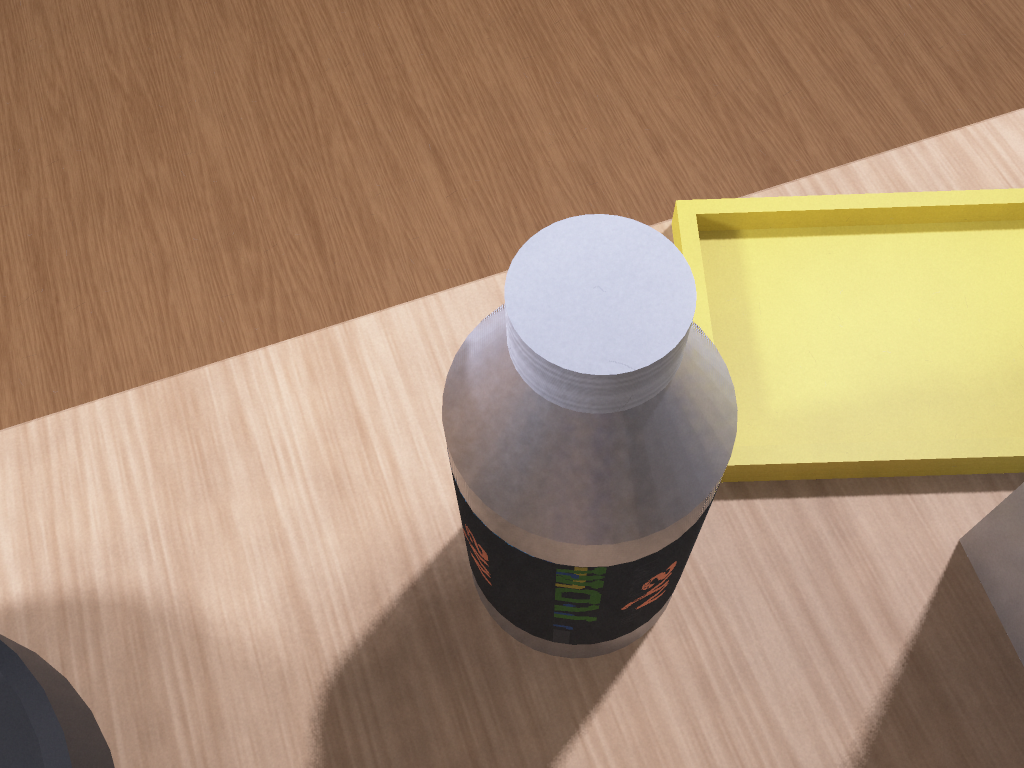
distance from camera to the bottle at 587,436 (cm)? 16.5
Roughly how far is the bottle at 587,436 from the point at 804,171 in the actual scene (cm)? 123.7
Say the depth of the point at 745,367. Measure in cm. 29.1
